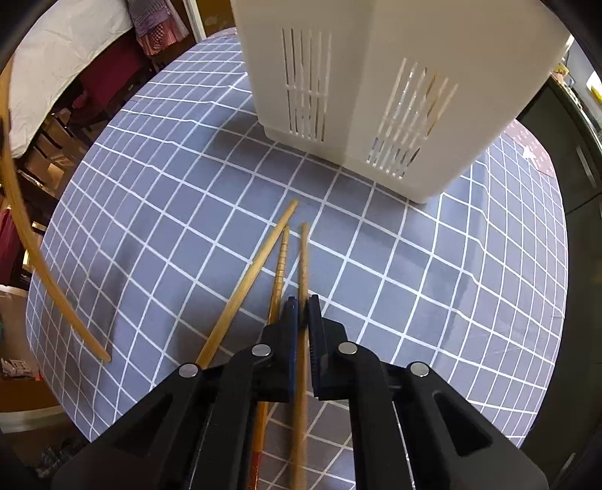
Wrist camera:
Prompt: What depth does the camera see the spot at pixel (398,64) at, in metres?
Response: 0.062 m

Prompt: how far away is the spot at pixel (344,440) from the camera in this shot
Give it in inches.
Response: 4.2 in

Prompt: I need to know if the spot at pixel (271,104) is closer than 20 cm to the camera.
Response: Yes

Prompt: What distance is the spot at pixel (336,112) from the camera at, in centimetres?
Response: 10.5 cm

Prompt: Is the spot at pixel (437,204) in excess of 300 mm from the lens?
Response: No

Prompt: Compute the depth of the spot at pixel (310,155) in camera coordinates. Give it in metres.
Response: 0.156 m

